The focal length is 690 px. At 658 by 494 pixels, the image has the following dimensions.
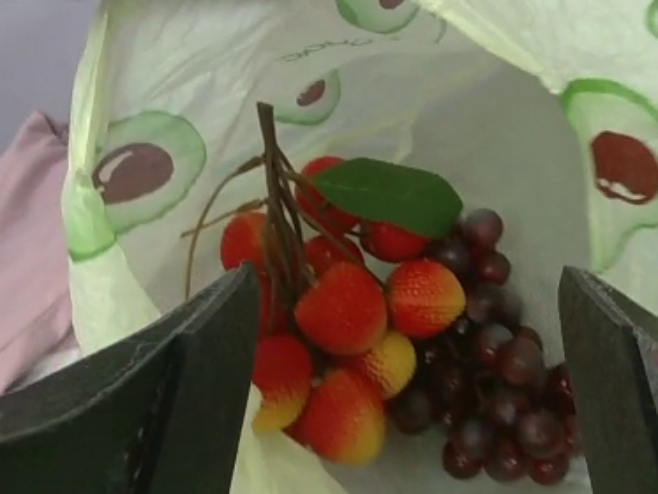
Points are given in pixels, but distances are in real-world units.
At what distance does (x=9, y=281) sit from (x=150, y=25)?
0.34m

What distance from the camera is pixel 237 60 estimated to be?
188 millimetres

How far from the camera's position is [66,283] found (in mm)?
453

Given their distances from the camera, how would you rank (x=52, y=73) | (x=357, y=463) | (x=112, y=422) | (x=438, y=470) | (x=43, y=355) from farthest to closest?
(x=52, y=73) > (x=43, y=355) > (x=438, y=470) > (x=357, y=463) > (x=112, y=422)

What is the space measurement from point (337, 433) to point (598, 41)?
0.681ft

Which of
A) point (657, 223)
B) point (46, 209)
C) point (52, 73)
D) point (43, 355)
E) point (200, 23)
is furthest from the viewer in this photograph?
point (52, 73)

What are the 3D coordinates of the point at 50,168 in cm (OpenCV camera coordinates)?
(-19.9, -5.8, 52.1)

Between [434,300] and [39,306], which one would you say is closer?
[434,300]

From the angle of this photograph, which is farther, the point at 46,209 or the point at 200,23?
the point at 46,209

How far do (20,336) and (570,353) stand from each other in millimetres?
385

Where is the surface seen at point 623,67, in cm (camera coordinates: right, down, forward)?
(6.7, -4.1, 14.9)

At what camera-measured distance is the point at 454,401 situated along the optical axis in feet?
1.08

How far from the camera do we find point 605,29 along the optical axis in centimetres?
15.0

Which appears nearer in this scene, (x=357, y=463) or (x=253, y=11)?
(x=253, y=11)

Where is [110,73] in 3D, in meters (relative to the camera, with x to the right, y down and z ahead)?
(-0.053, -0.042, 0.172)

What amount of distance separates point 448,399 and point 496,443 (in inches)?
1.32

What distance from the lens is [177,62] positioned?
180mm

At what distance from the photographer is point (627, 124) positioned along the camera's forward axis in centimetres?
15.1

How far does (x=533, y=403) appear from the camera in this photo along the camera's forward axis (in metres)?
0.30

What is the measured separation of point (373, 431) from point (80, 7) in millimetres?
531

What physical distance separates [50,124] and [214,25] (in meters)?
0.41

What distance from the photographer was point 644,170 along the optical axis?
15.3cm

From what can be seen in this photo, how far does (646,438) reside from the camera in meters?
0.09
